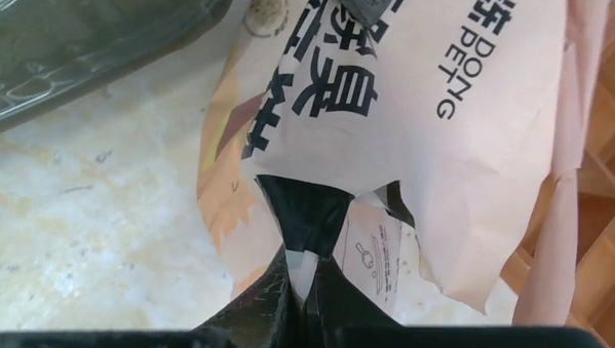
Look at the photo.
[request] What's the depth to point (100, 217)?
A: 26.6 centimeters B: 121.2 centimeters C: 56.8 centimeters
[reply] A
[request] What's the depth to point (103, 71)?
A: 20.4 centimeters B: 32.2 centimeters C: 8.2 centimeters D: 12.9 centimeters
[reply] A
[request] What's the depth to point (565, 193)?
A: 31.1 centimeters B: 15.3 centimeters
[reply] B
